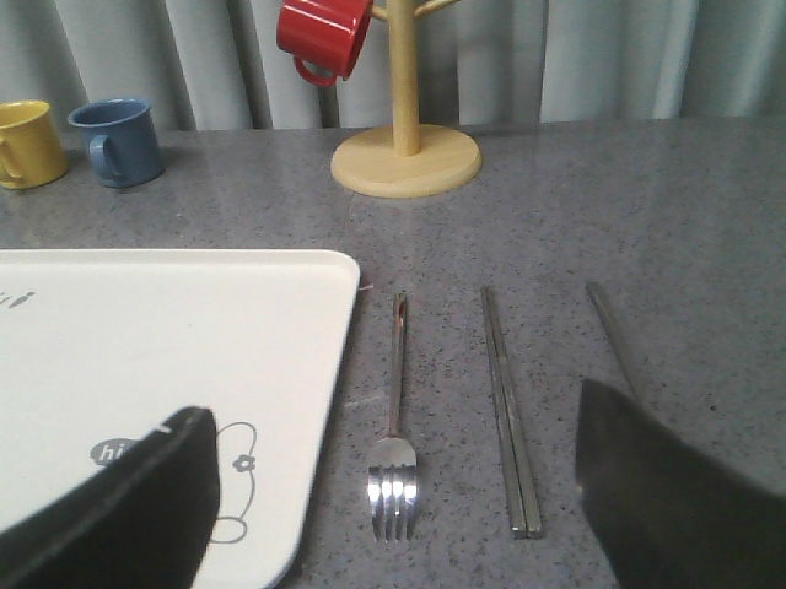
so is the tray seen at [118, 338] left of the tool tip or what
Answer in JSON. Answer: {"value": true}
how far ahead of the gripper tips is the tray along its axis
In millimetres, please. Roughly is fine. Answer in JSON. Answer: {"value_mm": 266}
